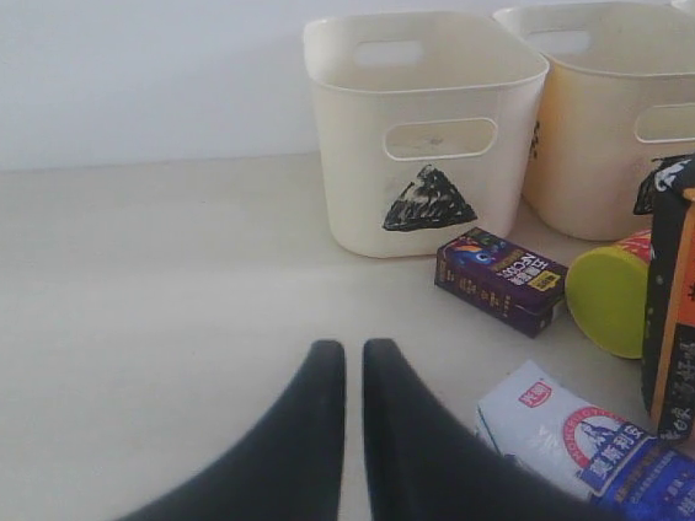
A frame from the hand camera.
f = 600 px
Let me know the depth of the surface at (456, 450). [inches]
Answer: About 3.0 in
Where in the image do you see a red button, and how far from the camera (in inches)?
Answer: I can't answer that: there isn't a red button in the photo.
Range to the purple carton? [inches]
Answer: About 15.8 in
